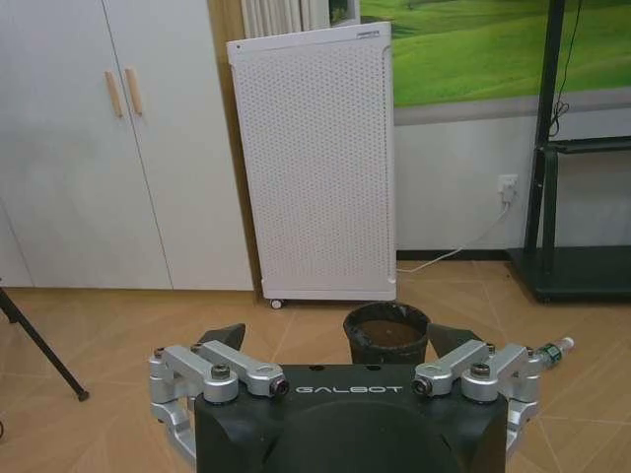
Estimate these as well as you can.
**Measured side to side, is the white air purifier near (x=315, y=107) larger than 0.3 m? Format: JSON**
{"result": true}

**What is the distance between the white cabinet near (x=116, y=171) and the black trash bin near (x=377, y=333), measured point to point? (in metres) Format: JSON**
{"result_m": 1.260}

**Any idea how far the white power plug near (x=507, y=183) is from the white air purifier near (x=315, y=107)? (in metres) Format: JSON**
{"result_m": 1.010}

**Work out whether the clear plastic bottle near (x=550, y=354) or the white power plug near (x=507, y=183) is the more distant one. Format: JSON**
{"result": "white power plug"}

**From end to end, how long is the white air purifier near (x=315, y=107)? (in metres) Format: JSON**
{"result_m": 0.990}

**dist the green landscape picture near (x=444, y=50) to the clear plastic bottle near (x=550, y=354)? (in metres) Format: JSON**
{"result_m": 1.278}

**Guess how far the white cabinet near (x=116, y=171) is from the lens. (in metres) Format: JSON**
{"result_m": 1.621}

